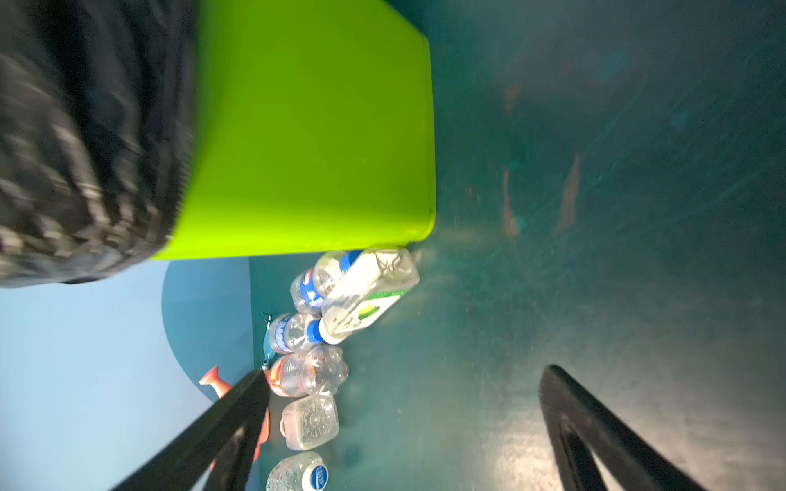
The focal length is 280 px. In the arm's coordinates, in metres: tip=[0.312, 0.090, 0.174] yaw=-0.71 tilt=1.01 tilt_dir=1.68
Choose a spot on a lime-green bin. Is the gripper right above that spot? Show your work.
Lime-green bin: pixel (312, 176)
Going straight down, the gripper lands at: (391, 386)
Error right in the picture ~ -0.106 m
Error up in the picture ~ 0.100 m
Picture right, in the arm's axes = (cos(yaw), sin(yaw)) = (cos(-0.71), sin(-0.71)) = (0.758, -0.652)
Picture up, in the arm's axes = (-sin(yaw), cos(yaw)) = (0.652, 0.758)
Move = error right * picture right + error up * picture up = -0.106 * (0.758, -0.652) + 0.100 * (0.652, 0.758) = (-0.015, 0.145) m
Goal = tip + move = (0.312, 0.090) + (-0.015, 0.145) = (0.297, 0.235) m
Length of the move = sqrt((-0.015)**2 + 0.145**2) = 0.146 m
Lined up (within 0.02 m)? 0.146 >= 0.02, so no
